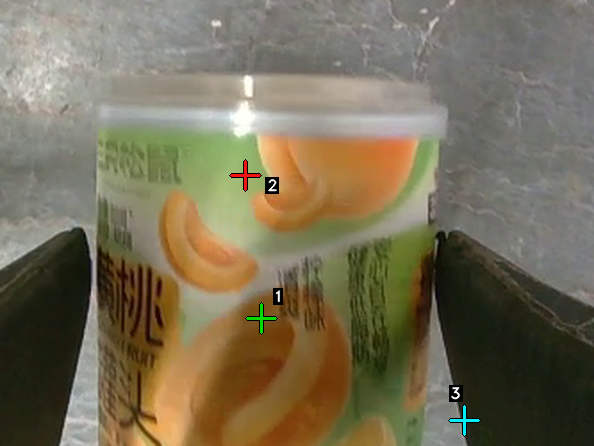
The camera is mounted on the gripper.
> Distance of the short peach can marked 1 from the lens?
121 mm
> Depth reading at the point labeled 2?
117 mm
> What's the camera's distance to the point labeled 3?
133 mm
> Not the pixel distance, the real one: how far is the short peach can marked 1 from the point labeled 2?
25 mm
